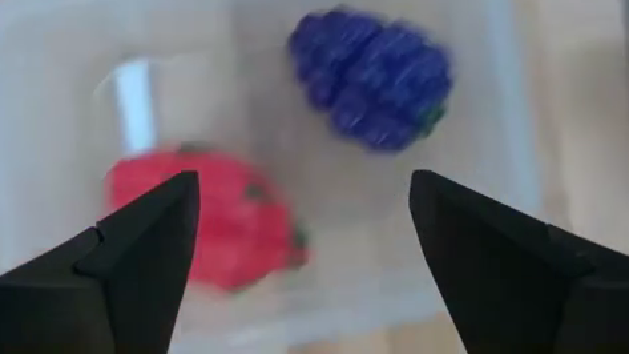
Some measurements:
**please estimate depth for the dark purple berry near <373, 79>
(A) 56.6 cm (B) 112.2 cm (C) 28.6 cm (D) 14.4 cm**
(D)

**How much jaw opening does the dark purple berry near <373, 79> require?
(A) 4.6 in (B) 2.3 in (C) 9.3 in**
(B)

